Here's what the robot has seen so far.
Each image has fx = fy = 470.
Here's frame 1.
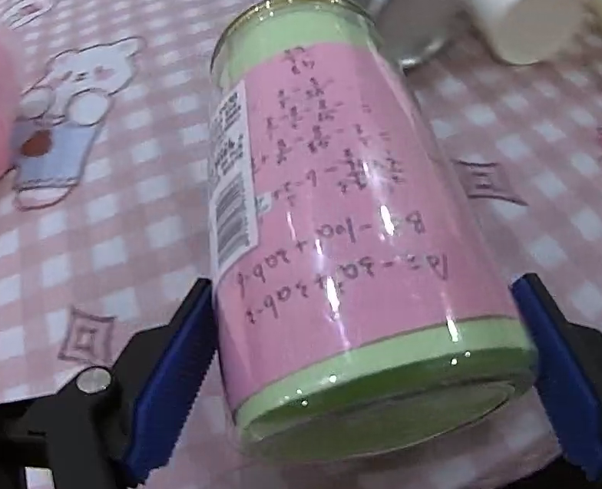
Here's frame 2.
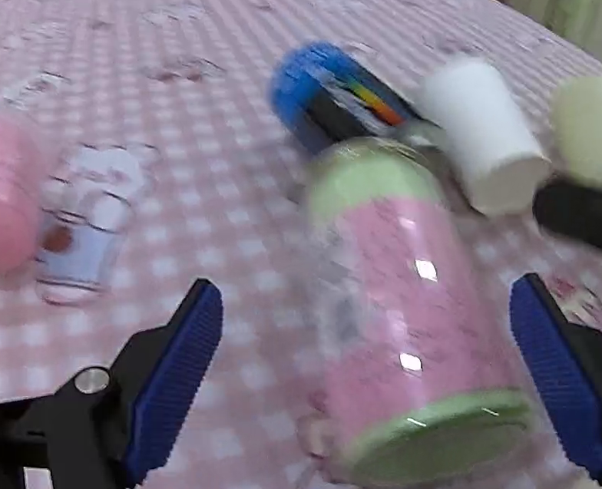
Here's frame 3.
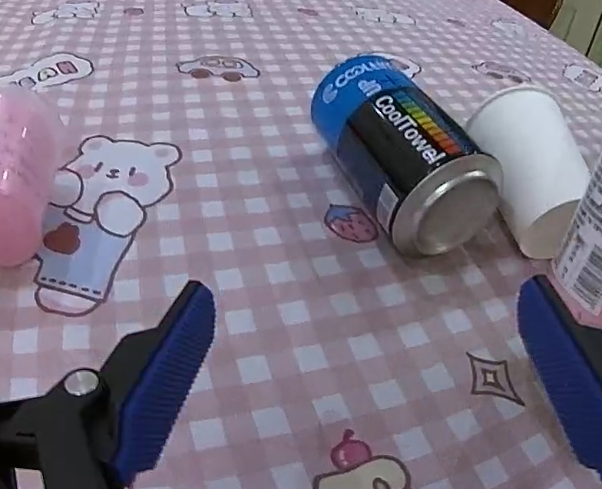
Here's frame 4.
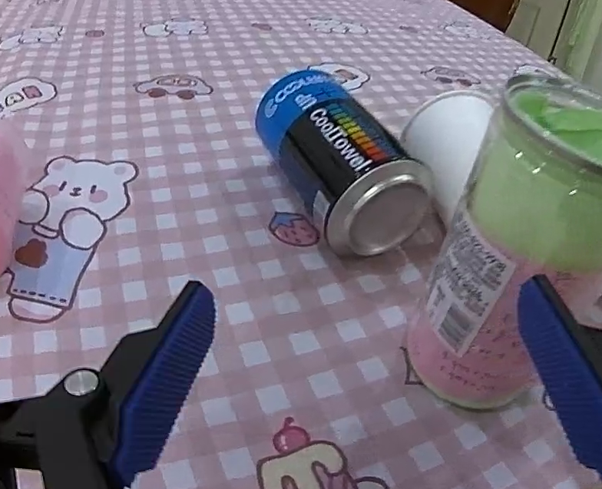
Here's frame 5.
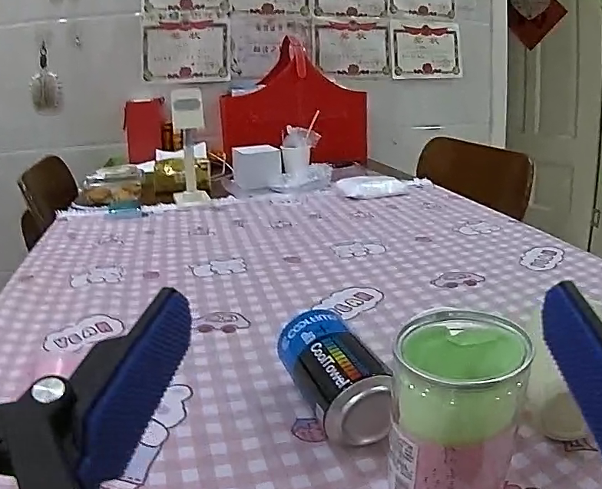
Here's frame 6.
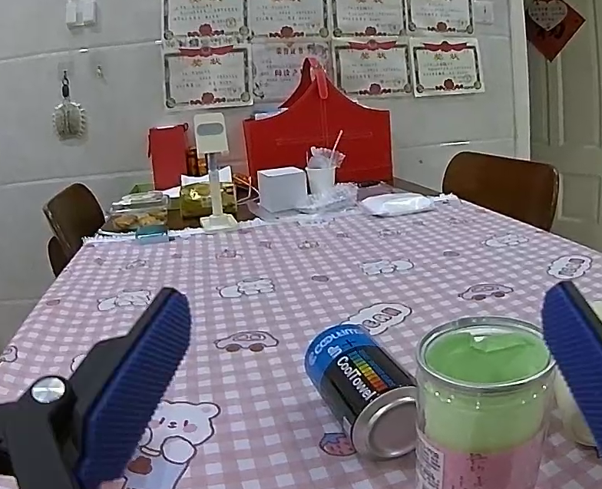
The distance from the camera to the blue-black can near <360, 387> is thirty-one centimetres.
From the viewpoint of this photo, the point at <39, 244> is one hundred thirty-eight centimetres away.
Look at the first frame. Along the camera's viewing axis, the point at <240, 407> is eight centimetres out.
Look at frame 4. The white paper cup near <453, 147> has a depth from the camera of twenty-six centimetres.
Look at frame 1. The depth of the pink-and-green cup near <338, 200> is nine centimetres.
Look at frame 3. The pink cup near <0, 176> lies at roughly seventeen centimetres from the camera.
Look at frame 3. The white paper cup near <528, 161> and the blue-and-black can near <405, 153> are eight centimetres apart.
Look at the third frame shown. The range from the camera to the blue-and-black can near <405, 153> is twenty-one centimetres.
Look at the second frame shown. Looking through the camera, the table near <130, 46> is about forty-one centimetres away.
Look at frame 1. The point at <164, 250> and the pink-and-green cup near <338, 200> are ten centimetres apart.
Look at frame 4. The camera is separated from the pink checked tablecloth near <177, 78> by forty centimetres.
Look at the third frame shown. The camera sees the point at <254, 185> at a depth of twenty-seven centimetres.
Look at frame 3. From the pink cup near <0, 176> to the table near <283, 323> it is fourteen centimetres.
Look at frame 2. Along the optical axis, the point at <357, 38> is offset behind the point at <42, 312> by twenty-six centimetres.
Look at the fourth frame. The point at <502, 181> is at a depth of thirteen centimetres.
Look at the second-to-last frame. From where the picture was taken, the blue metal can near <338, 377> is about thirty-one centimetres away.
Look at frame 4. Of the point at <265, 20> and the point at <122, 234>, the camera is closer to the point at <122, 234>.
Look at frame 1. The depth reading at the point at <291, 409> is eight centimetres.
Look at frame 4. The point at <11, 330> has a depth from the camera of nineteen centimetres.
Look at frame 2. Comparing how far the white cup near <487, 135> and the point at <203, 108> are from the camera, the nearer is the white cup near <487, 135>.
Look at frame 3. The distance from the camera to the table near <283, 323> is twenty centimetres.
